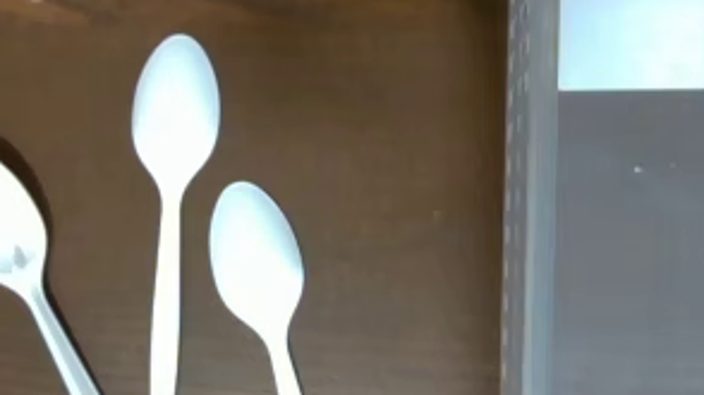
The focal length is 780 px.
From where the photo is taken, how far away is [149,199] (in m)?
0.325

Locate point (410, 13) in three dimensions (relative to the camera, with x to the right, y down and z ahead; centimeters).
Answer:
(2.3, -7.6, 33.5)

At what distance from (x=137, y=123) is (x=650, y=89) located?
210mm

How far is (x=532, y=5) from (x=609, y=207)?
10.8cm

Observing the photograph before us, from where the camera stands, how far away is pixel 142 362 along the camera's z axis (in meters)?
0.320

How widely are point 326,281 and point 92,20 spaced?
0.150 metres

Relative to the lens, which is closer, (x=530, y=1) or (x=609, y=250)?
(x=530, y=1)

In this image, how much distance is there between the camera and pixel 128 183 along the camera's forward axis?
1.066ft

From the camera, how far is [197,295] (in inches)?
12.72

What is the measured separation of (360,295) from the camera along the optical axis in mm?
326

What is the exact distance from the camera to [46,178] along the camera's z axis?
12.74 inches

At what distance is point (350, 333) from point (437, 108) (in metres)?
0.100

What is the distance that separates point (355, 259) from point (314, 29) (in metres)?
0.098

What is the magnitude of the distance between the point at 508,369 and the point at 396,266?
6.0 cm

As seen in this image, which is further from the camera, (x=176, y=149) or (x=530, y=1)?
(x=176, y=149)

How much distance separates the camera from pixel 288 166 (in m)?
0.328

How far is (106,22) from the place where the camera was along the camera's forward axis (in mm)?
329

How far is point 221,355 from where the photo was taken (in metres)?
0.322

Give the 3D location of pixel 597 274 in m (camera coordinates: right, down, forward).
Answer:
(0.098, 0.032, 0.330)

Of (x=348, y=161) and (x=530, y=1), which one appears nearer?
(x=530, y=1)

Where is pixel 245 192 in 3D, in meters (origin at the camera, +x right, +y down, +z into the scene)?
(-0.046, -0.002, 0.326)
